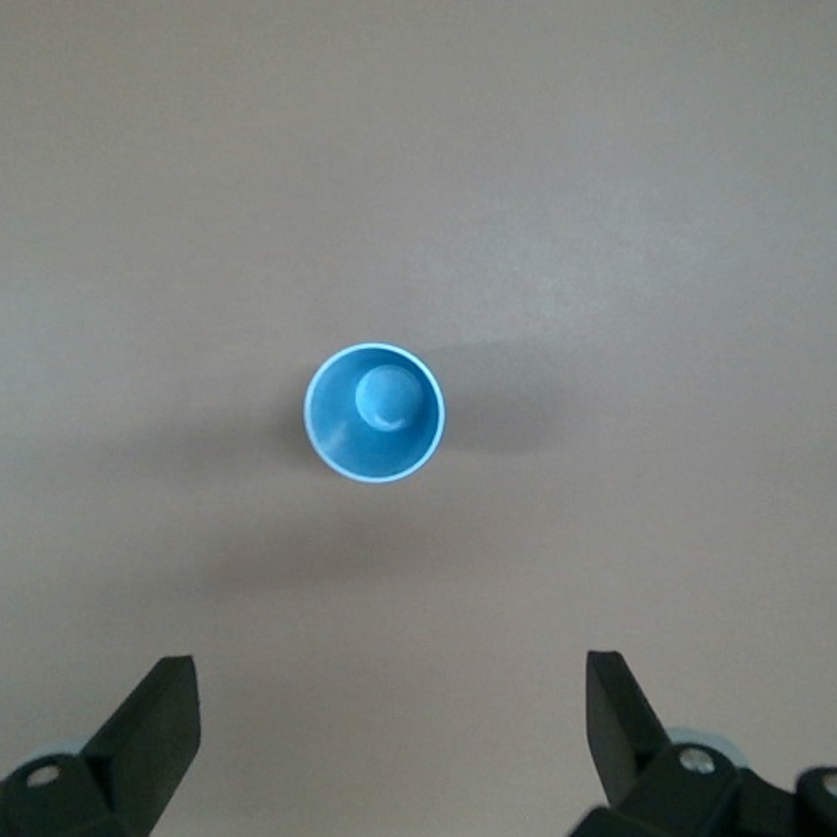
Question: Does the light-blue cup at (372,400) lie left or right of the jaws?
[A] right
[B] left
Answer: [B]

Question: Would the hand remain short of the light-blue cup at (372,400) following a 6.1 inches forward move along its axis?
[A] No
[B] Yes
Answer: [B]

